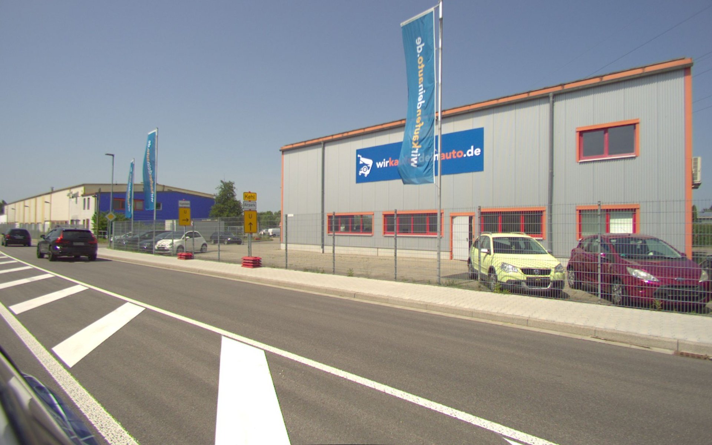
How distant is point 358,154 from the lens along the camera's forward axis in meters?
22.8

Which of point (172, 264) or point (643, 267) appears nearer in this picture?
point (643, 267)

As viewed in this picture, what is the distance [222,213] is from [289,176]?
3869 cm

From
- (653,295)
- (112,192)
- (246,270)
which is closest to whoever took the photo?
(653,295)

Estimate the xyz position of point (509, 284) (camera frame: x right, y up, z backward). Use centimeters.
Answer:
(378, -148, -882)

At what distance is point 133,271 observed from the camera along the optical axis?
14694 millimetres

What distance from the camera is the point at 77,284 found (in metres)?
10.2

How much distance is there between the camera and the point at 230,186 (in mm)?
63967

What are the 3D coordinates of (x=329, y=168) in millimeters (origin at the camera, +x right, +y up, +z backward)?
(-1418, 3394, -24439)

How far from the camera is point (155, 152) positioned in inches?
932

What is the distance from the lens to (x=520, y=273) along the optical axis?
8.71m

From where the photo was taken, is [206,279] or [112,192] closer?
[206,279]

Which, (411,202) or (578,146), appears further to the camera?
(411,202)

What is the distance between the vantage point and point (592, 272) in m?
7.60

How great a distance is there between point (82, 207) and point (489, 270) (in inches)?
2561

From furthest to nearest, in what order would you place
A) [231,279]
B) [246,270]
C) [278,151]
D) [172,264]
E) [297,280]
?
[278,151] → [172,264] → [246,270] → [231,279] → [297,280]

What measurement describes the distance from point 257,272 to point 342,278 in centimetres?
368

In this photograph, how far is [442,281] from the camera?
1155 centimetres

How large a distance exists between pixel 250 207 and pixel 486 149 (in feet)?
36.6

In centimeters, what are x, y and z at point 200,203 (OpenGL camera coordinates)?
(-2599, 290, -6386)

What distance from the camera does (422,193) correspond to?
1980 centimetres

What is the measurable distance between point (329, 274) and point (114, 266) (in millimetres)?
10781

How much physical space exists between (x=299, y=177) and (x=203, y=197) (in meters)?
52.1
